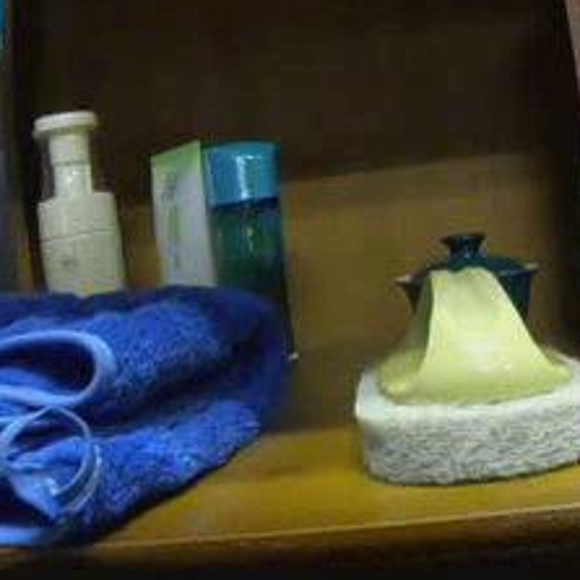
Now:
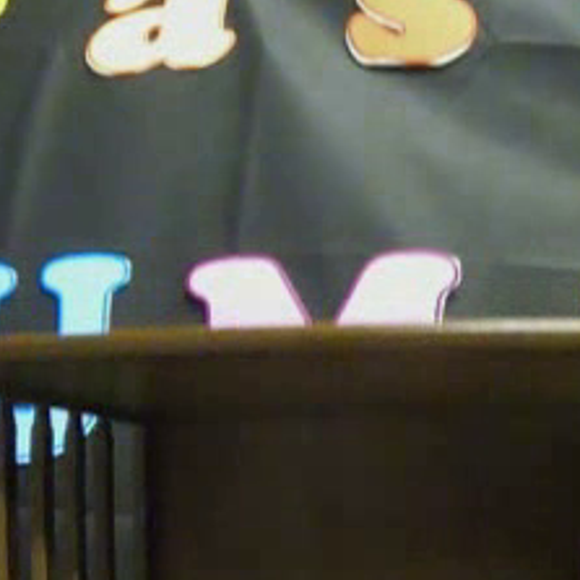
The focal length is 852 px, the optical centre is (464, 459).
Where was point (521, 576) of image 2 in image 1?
[482, 29]
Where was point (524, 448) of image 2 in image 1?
out of view
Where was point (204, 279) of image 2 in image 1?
out of view
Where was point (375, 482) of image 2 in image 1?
out of view
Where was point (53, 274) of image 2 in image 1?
out of view
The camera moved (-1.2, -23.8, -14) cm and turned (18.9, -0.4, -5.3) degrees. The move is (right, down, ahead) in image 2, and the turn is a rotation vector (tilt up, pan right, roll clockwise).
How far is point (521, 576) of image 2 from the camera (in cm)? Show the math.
In image 1: (482, 29)
Lens distortion: too large to triangulate
Depth by eye ≈ 69.3 cm
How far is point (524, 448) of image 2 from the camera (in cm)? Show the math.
In image 1: out of view, so can't triangulate
Depth by eye ≈ 70.1 cm
